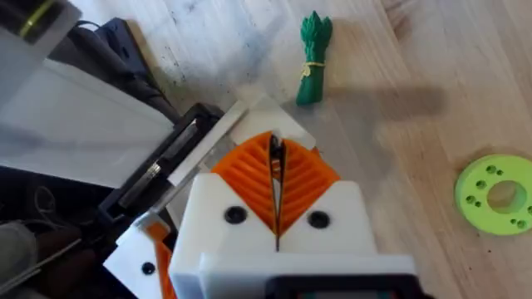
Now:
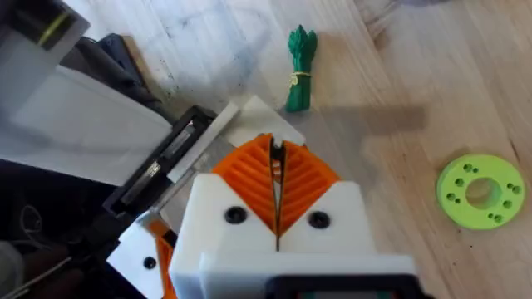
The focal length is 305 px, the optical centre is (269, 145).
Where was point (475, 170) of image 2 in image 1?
[499, 172]
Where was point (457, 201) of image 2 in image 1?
[477, 204]
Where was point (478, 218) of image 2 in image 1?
[499, 222]
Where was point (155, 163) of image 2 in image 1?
[155, 164]
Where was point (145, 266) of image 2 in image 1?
[144, 271]
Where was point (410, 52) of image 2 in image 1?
[433, 42]
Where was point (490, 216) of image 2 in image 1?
[512, 221]
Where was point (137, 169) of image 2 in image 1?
[136, 171]
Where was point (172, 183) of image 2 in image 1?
[172, 186]
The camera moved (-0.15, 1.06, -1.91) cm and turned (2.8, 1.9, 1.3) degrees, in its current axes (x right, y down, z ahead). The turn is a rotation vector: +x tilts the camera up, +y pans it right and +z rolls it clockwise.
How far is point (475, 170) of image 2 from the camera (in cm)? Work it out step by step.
In image 1: (499, 172)
Lens distortion: small
Without the rotation = (499, 172) rotated by (-2.8, -1.9, -1.3) degrees = (485, 181)
Shift in y = 181 - 170 = 11 px
Pixels from centre = 181 - 145 = 36 px
Depth = (focal length · move down - pixels from centre · move ahead) / shift = (305 · 1.06 - 36 · (-1.91)) / 11 = (323.3 - (-68.76)) / 11 = 392.06 / 11 = 35.6 cm
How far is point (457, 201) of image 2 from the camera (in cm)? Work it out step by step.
In image 1: (477, 204)
Lens distortion: small
Without the rotation = (477, 204) rotated by (-2.8, -1.9, -1.3) degrees = (466, 214)
Shift in y = 214 - 201 = 13 px
Pixels from centre = 214 - 145 = 69 px
Depth = (focal length · move down - pixels from centre · move ahead) / shift = (305 · 1.06 - 69 · (-1.91)) / 13 = (323.3 - (-131.79)) / 13 = 455.09 / 13 = 35.0 cm
